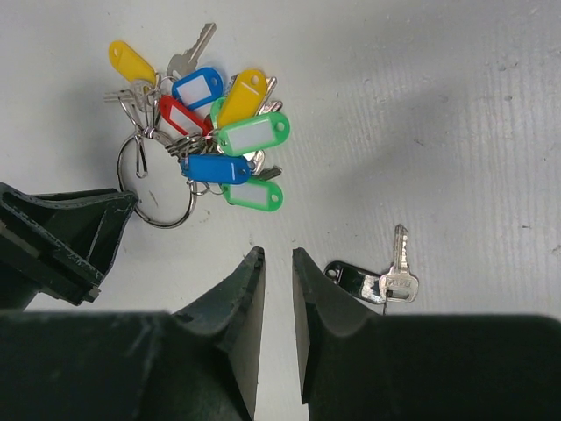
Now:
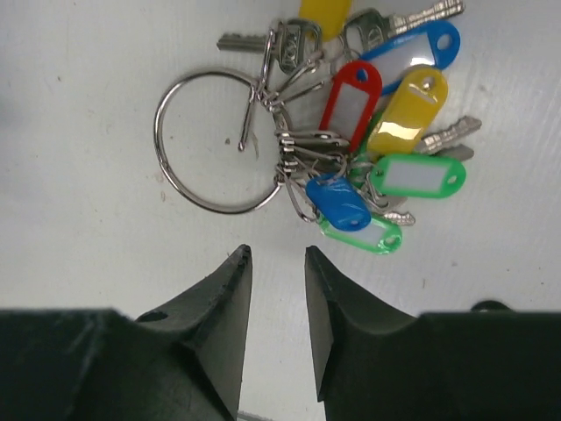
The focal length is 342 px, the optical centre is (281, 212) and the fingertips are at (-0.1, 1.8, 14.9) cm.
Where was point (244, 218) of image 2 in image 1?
[188, 223]
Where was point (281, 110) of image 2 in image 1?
[159, 134]
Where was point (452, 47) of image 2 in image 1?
[219, 85]
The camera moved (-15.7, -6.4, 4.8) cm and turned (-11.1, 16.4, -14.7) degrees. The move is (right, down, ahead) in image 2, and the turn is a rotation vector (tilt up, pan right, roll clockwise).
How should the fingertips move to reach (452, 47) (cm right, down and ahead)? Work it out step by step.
Same point in image 1: (219, 85)
Lens distortion: small
Without the rotation = (219, 85) rotated by (11.1, -16.4, 14.7) degrees = (150, -42)
Disparity in x = 150 − 452 = -302 px
Pixels from centre = 150 − 281 = -131 px
Depth = (focal length × move right − pixels from centre × move ahead) / disparity = (342 × (-15.7) − (-131) × 4.8) / (-302) = (-5369.4 − (-628.8)) / (-302) = -4740.6 / (-302) = 15.7 cm
Right of the camera = (x − centre x) × depth / focal length = (452 − 281) × 15.7 / 342 = 7.8 cm
Down from the camera = (y − centre y) × depth / focal length = (47 − 212) × 15.7 / 342 = -7.6 cm
Offset = (right, down, depth) − fingertips = (7.8, -7.6, 15.7) − (-0.1, 1.8, 14.9) = (7.9, -9.4, 0.8) cm
Would closing now pinch that exact spot? no
